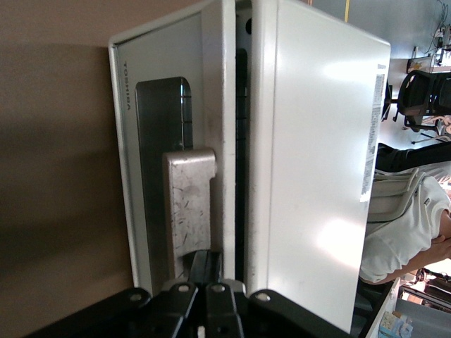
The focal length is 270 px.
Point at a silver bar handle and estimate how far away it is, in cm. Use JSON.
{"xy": [189, 204], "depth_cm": 13.8}
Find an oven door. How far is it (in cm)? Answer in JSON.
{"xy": [141, 177], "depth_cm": 25.2}
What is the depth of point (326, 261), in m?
0.241
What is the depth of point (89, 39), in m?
0.260
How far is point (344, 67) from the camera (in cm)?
19.9
